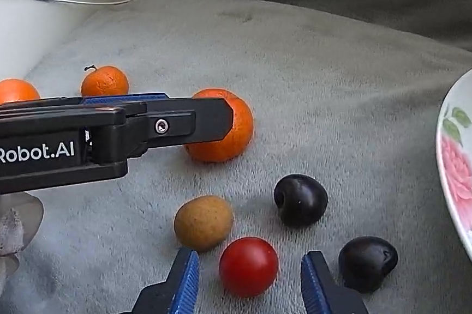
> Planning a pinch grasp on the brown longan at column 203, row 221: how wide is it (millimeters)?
approx. 28 millimeters
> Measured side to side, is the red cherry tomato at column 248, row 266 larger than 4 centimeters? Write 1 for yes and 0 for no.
0
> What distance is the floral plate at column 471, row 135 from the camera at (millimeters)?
approx. 137 millimeters
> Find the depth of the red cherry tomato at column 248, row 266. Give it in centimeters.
approx. 12.8 centimeters
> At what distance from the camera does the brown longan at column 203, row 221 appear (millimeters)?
approx. 145 millimeters
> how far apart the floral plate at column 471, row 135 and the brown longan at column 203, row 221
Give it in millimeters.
approx. 135 millimeters
